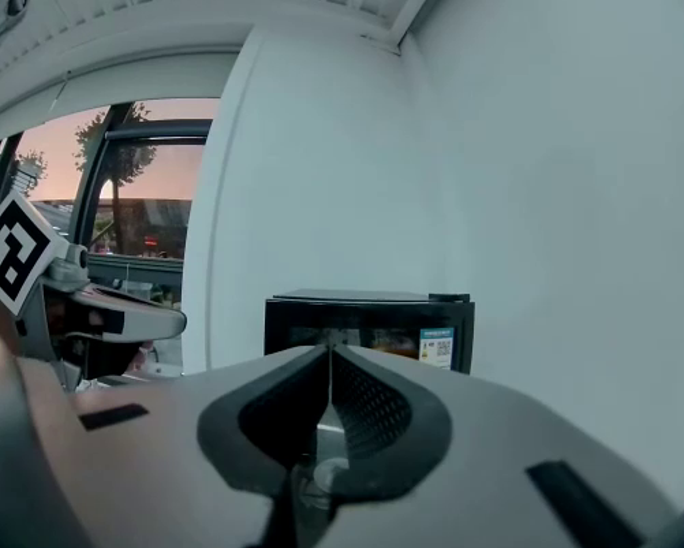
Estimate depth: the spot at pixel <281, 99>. 73.3cm
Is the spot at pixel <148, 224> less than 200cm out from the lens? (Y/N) Y
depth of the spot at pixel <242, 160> 69.6cm
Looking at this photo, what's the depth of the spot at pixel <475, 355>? 70.6cm
